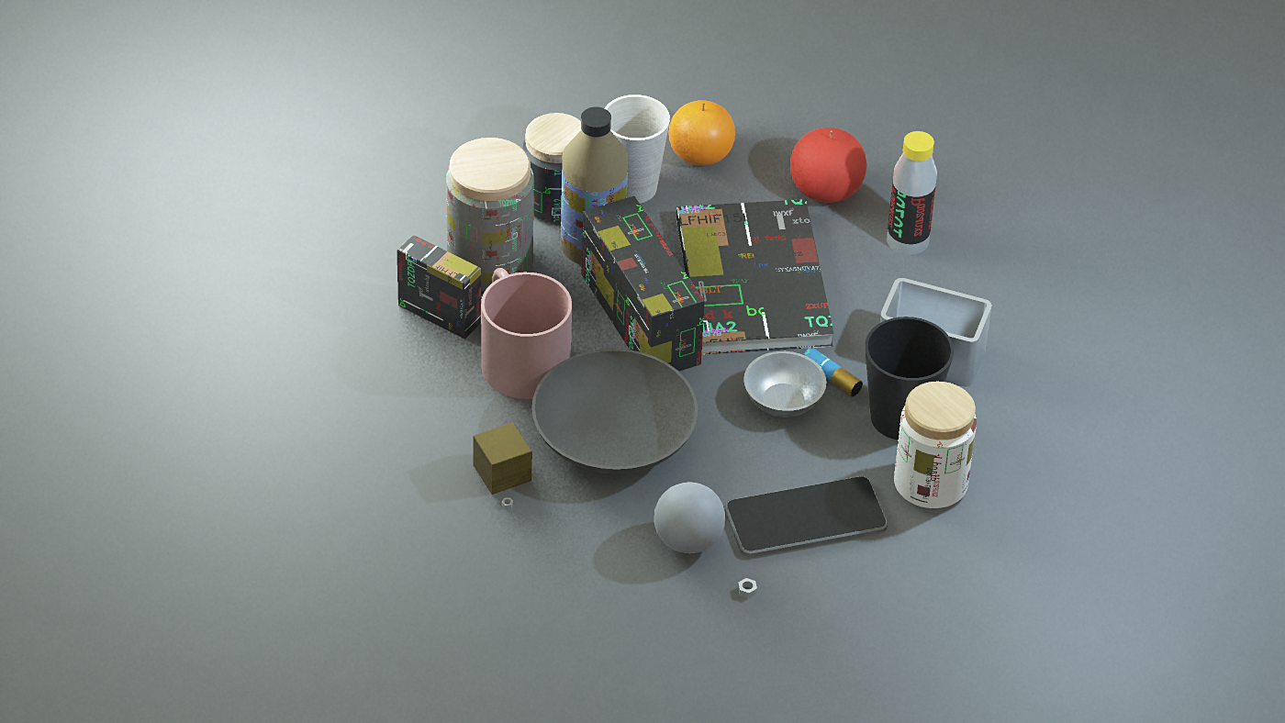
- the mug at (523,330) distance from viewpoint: 3.64 m
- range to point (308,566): 3.43 m
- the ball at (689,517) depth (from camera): 3.40 m
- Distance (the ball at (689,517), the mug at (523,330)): 0.33 m
